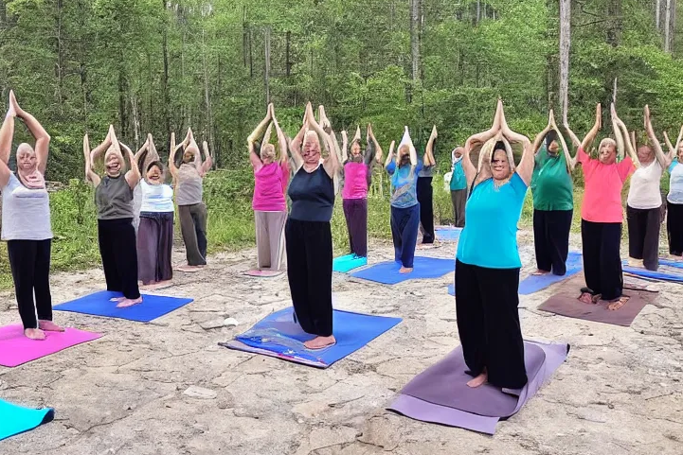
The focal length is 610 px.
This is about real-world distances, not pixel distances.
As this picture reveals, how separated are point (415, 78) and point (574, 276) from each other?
43.8 ft

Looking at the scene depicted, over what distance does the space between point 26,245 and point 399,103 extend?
15957 mm

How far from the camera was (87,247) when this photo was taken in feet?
31.5

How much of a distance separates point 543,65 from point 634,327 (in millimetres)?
17943

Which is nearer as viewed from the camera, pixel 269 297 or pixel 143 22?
pixel 269 297

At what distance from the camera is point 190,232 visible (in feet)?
28.1

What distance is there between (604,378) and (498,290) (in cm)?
125

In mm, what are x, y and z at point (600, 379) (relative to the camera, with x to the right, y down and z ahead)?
(1855, 1094, 4420)

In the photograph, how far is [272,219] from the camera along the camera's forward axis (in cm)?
810

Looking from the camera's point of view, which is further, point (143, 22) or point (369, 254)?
point (143, 22)

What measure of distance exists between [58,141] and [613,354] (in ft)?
44.5

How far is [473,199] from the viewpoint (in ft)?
13.4

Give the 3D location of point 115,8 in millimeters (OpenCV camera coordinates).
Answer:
(-6216, -6033, 16769)

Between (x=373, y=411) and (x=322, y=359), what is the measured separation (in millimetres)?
978

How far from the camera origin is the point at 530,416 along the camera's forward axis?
3.81 m

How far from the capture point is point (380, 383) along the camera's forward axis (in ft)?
14.5

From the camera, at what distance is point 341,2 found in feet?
70.7

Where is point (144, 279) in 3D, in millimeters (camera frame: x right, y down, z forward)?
(-2450, 648, 7620)

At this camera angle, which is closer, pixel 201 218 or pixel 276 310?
pixel 276 310

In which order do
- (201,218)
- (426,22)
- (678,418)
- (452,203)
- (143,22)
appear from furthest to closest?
(426,22) → (143,22) → (452,203) → (201,218) → (678,418)

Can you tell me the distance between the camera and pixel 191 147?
327 inches

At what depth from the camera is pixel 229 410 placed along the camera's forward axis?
3977 mm

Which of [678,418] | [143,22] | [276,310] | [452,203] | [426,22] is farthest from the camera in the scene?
[426,22]
